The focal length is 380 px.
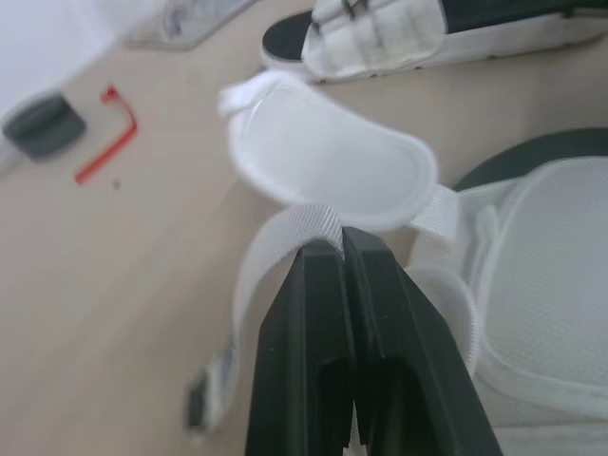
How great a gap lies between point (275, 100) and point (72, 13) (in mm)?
544

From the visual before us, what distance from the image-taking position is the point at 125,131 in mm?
372

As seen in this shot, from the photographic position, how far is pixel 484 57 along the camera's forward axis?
270mm

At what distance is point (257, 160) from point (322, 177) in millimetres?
27

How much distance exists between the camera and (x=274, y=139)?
15.6cm

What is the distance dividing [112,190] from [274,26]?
0.678ft

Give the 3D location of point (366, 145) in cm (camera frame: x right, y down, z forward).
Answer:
(2.5, -3.3, 15.2)

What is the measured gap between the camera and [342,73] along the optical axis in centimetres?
29.4

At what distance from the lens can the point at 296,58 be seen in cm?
30.0

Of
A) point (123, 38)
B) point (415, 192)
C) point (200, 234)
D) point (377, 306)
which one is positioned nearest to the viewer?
point (377, 306)

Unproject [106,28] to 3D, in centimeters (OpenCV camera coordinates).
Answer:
(-29.4, -29.5, 55.5)

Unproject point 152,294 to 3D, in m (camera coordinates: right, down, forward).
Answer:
(-0.087, 0.039, 0.215)

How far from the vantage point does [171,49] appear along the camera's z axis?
0.50m

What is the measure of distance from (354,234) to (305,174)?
0.07 meters

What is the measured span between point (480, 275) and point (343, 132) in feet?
0.26

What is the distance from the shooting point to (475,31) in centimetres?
25.8

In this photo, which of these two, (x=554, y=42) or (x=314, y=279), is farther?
(x=554, y=42)

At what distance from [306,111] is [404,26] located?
0.505ft

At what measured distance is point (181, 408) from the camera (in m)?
0.16

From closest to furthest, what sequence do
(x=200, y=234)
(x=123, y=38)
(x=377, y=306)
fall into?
(x=377, y=306) → (x=200, y=234) → (x=123, y=38)

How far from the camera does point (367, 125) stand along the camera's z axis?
15.8 cm

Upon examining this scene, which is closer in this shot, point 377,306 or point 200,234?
point 377,306

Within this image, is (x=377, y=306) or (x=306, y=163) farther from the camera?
(x=306, y=163)
